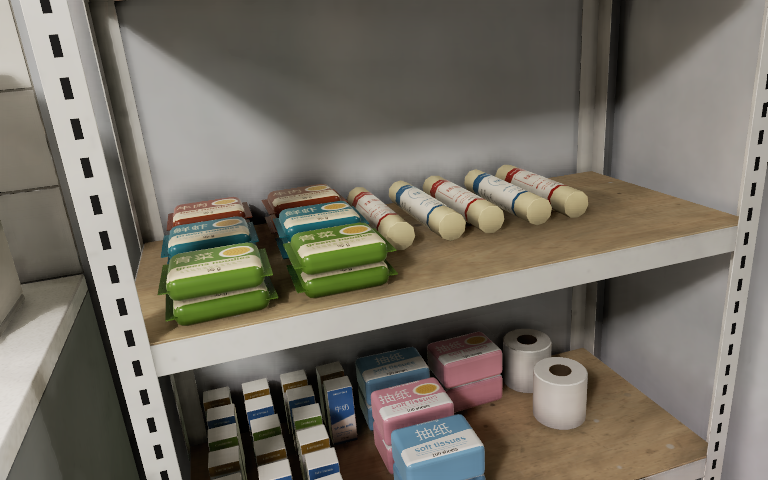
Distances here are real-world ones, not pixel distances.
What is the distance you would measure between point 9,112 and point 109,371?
46.4cm

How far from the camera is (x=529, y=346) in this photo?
1.198 m

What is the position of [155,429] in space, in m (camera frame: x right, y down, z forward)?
(-0.266, 0.221, 0.676)

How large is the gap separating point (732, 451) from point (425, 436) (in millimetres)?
587

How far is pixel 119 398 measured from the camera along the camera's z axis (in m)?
1.071

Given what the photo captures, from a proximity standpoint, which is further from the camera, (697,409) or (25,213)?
(697,409)

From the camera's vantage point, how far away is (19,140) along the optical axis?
2.941ft

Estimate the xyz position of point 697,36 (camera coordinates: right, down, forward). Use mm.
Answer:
(527, -342, 977)

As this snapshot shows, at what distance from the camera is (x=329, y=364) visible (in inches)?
45.25

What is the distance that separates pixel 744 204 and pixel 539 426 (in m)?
0.538

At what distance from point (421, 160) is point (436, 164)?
33 mm

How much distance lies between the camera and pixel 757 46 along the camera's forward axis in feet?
2.874

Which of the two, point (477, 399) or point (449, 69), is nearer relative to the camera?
point (449, 69)

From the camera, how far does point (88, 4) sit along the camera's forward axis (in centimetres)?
86.8

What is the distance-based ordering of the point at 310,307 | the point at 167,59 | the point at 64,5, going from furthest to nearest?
1. the point at 167,59
2. the point at 310,307
3. the point at 64,5

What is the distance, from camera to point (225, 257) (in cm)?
70.8

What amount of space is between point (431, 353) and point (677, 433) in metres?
0.473

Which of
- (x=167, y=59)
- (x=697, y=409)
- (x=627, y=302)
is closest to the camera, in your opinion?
(x=167, y=59)

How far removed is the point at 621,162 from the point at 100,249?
1013 mm

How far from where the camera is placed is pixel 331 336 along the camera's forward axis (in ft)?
2.336

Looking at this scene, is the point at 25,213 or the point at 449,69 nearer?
the point at 25,213

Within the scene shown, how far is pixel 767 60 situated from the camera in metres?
0.782

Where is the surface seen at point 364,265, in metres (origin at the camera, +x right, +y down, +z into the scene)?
(-0.025, 0.032, 0.736)
